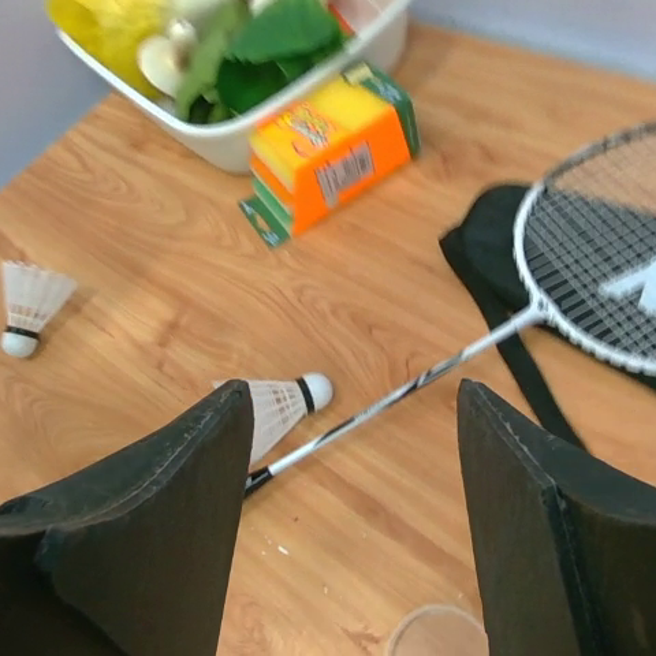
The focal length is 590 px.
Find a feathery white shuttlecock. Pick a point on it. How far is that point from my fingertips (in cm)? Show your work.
Where the fingertips would meet: pixel (331, 395), depth ≈ 14.9 cm
Feathery white shuttlecock: pixel (36, 287), depth ≈ 49.9 cm
Forward = object depth - fingertip depth = 49.9 - 14.9 = 35.0 cm
Right of the fingertips ≈ -26.7 cm
Down from the fingertips ≈ -5.0 cm
Distance = √(forward² + right² + down²) = √(35.0² + (-26.7)² + (-5.0)²) = 44.3 cm
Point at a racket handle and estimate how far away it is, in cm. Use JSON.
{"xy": [528, 317], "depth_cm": 39.8}
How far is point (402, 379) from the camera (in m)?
0.425
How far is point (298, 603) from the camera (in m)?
0.363
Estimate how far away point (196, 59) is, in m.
0.573
